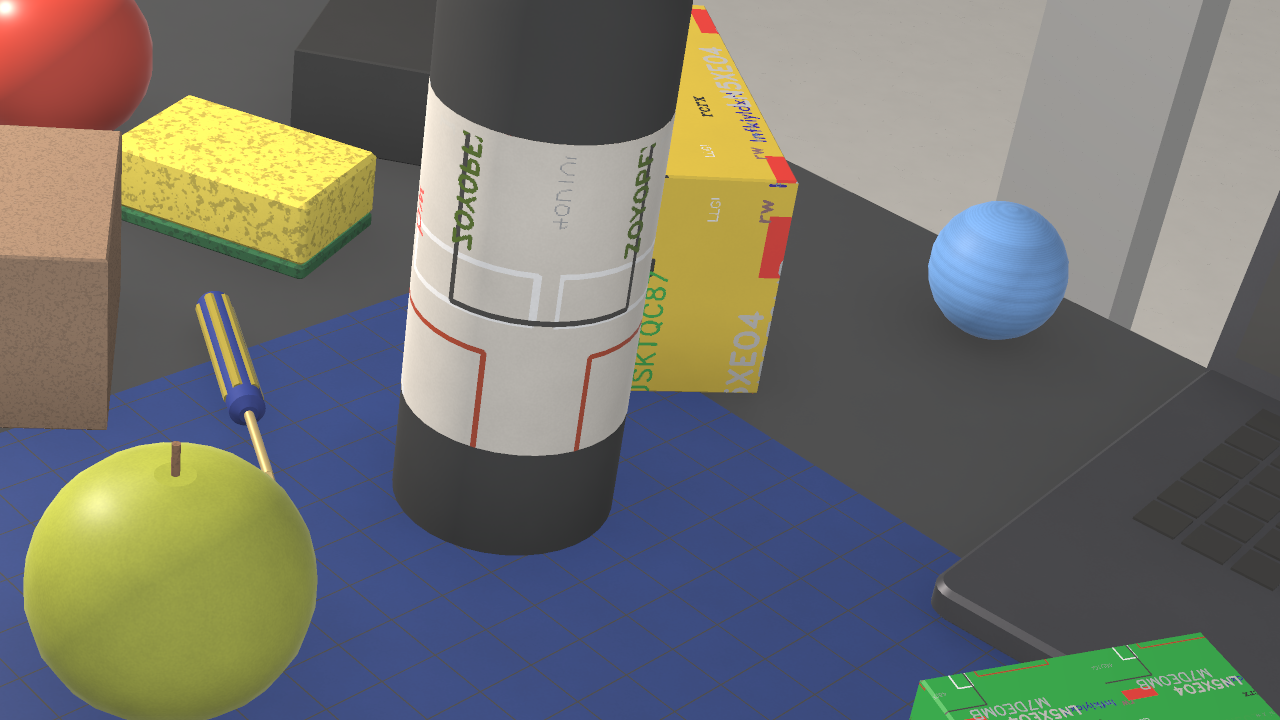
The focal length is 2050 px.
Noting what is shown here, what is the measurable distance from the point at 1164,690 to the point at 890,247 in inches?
14.80

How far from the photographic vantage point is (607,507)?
697 mm

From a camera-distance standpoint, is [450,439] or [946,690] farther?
[450,439]

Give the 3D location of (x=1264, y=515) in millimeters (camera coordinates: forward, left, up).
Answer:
(737, -224, -56)

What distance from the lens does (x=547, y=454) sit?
25.88 inches

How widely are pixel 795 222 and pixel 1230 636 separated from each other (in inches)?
12.32

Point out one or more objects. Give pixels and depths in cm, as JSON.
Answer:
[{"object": "ball", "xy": [998, 270], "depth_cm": 81.3}, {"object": "sponge", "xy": [245, 186], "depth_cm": 80.3}]

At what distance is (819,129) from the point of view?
3.270 meters

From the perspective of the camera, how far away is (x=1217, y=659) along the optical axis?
57.7cm

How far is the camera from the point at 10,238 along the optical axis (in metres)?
0.673

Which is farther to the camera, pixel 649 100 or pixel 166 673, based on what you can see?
pixel 649 100

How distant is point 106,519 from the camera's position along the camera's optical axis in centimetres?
55.0

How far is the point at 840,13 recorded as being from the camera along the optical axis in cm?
372.1

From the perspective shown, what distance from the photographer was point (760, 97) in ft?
10.979

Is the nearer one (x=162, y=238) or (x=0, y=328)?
(x=0, y=328)

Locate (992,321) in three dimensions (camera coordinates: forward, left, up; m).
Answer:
(0.823, -0.141, 0.015)

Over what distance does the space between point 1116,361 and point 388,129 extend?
1.079 ft

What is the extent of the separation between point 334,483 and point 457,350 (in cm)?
8.5
